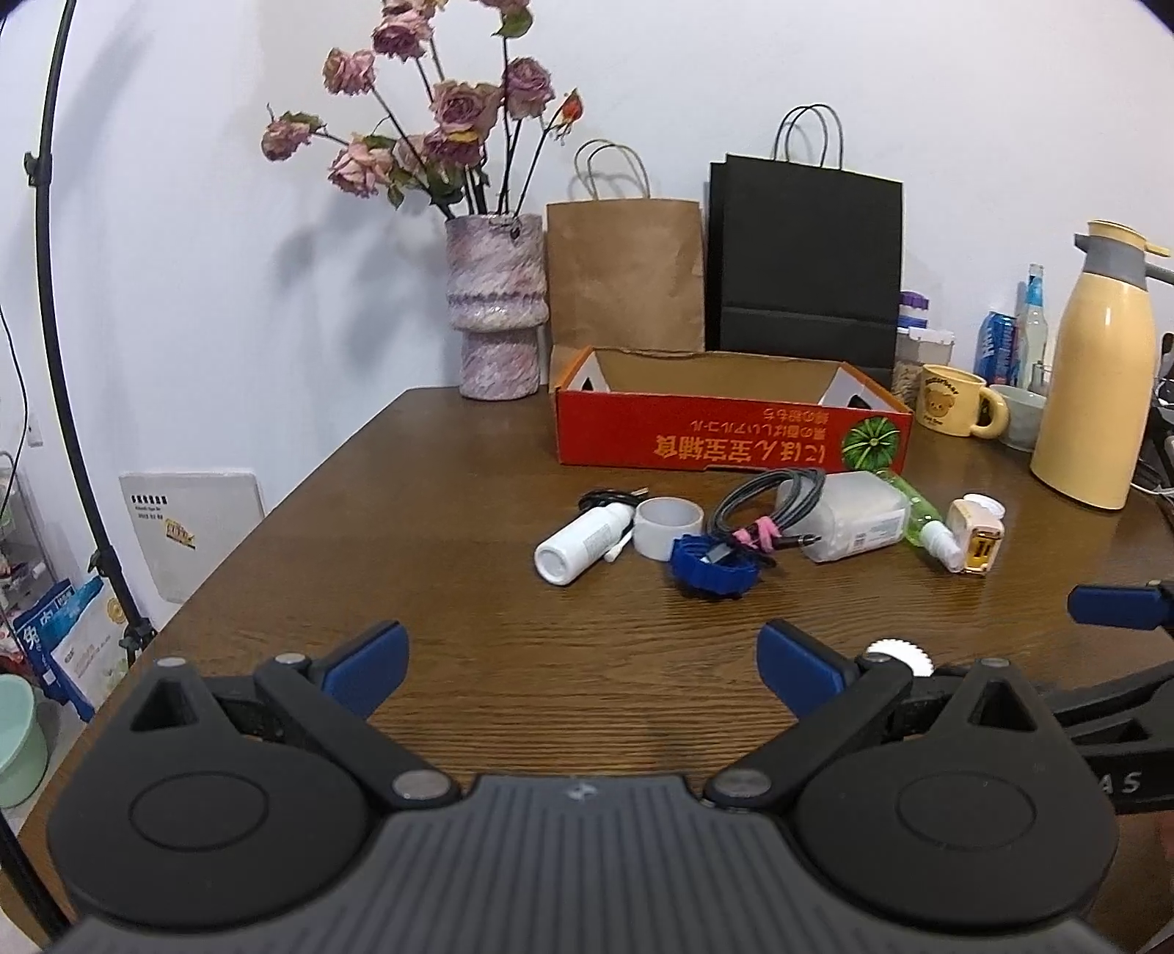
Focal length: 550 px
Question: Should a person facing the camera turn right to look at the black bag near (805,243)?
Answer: No.

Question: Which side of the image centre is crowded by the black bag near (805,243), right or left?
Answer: Right.

